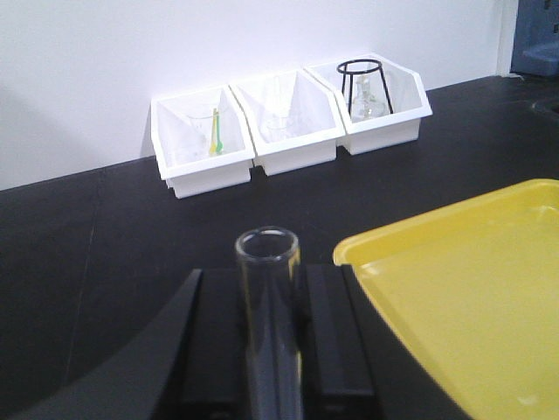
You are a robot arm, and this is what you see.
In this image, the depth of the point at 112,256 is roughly 63 cm.
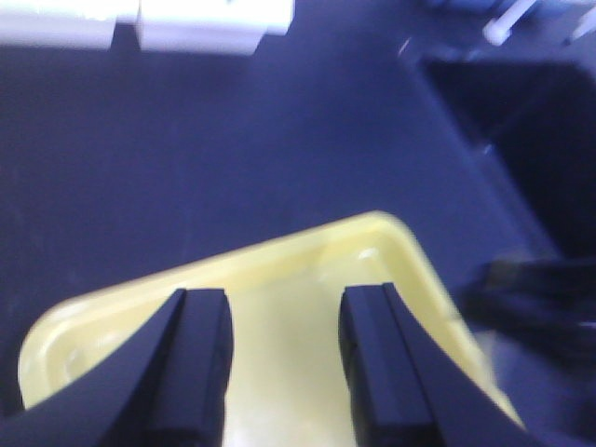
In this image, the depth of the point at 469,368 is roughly 40 cm.
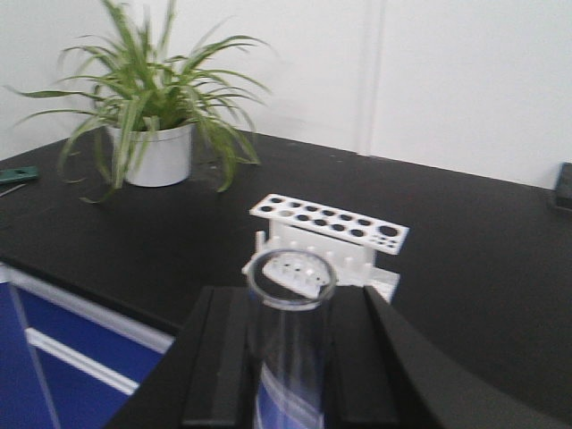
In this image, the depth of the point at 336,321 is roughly 10 cm.
